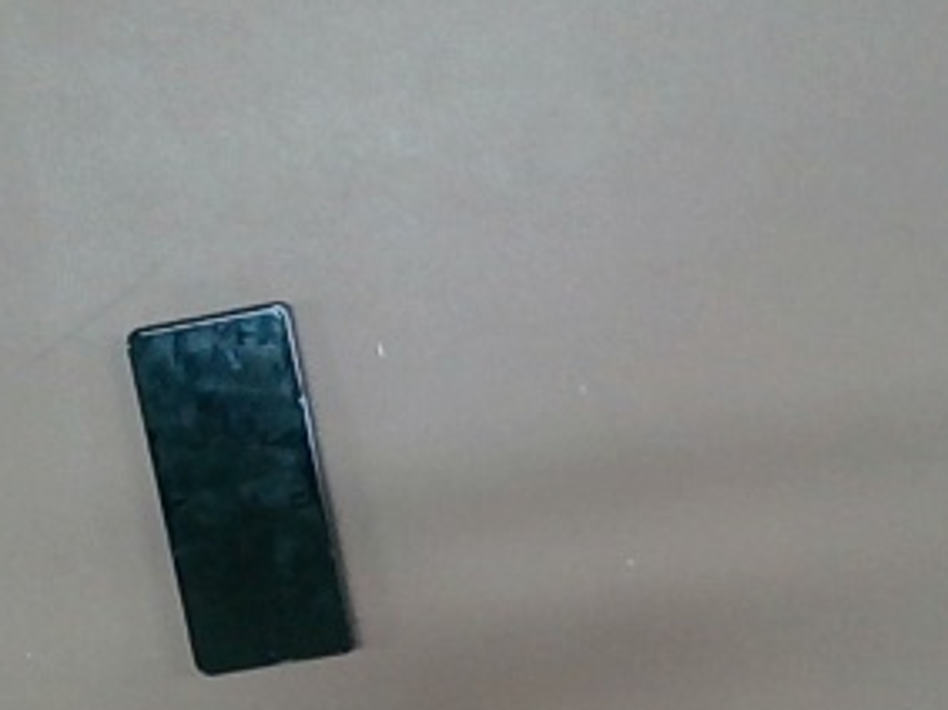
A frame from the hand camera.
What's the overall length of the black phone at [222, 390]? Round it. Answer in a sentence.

I'd say 6 inches.

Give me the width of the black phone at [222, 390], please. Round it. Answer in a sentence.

My estimate is 3 inches.

